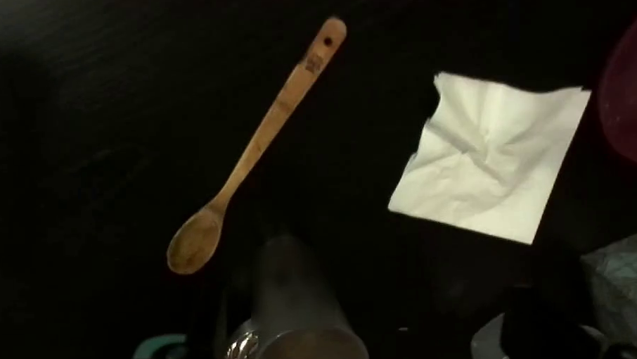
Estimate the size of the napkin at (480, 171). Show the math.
True size ~ 15.1 cm
Edge pixels: (460, 226), (512, 87)
Size in the image = sqrt((512 - 460)**2 + (226 - 87)**2) = 148 px
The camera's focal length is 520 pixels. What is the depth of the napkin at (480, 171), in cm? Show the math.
Depth = focal length * true size / size in the image = 520 * 15.1 / 148 = 53.1 cm
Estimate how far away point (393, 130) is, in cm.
51.1
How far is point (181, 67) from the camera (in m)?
0.463
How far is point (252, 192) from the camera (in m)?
0.535
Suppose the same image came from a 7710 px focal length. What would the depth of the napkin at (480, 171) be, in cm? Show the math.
Depth = focal length * true size / size in the image = 7710 * 15.1 / 148 = 786.6 cm
